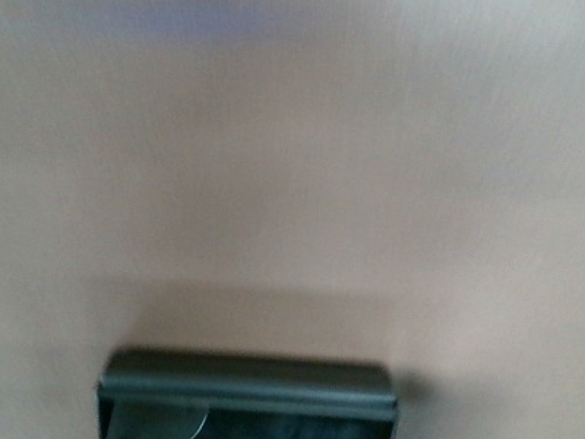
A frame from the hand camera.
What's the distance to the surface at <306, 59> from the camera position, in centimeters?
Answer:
11.5 centimeters
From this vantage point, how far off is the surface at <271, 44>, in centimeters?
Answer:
11.4 centimeters
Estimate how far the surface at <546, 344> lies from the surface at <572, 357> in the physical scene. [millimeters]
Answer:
8 millimeters
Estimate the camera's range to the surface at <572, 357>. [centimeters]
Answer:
14.0 centimeters
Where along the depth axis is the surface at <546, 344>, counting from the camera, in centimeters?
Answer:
13.9 centimeters
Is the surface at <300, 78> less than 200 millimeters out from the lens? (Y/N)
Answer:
Y
